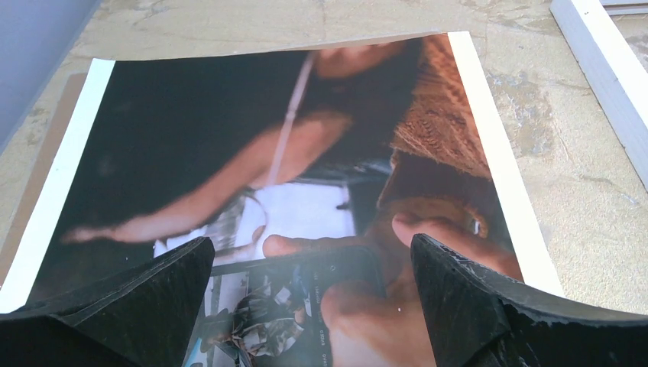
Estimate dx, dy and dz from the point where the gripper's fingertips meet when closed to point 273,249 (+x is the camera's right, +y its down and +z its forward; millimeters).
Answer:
(-23, 10, 36)

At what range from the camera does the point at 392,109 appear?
0.749 ft

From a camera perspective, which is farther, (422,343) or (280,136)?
(280,136)

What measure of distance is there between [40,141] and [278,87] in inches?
7.06

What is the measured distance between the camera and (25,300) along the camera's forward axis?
17.7cm

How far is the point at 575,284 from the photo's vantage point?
172 millimetres

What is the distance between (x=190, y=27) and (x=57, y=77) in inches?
4.61

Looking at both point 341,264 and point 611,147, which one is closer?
point 341,264

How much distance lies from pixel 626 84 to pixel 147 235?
31.6cm

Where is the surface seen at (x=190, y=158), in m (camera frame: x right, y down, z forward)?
(-0.092, -0.019, 0.217)

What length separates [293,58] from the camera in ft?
0.85

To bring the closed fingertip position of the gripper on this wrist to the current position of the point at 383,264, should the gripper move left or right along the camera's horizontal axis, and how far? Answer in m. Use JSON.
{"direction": "right", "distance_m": 0.037}

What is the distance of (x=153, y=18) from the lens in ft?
1.00

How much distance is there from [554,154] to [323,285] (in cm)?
17.0

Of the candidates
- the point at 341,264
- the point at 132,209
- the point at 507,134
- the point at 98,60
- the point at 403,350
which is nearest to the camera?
the point at 403,350

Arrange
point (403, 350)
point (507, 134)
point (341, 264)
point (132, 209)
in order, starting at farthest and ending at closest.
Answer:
point (507, 134), point (132, 209), point (341, 264), point (403, 350)

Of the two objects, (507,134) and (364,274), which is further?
(507,134)

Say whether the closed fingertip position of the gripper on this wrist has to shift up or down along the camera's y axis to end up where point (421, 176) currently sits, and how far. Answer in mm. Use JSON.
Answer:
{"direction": "up", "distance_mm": 31}

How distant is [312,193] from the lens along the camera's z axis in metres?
0.20

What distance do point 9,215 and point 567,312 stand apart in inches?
11.45

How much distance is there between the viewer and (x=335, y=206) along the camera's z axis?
19.5 cm

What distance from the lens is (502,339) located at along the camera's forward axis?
73 mm

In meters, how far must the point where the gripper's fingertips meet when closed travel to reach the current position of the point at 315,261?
0.04

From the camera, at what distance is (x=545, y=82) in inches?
9.49

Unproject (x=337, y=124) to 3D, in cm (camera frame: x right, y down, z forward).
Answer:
(0.6, -4.3, 22.5)

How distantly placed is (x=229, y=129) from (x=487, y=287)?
0.629 ft

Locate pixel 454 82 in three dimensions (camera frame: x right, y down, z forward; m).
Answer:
(0.090, -0.074, 0.233)
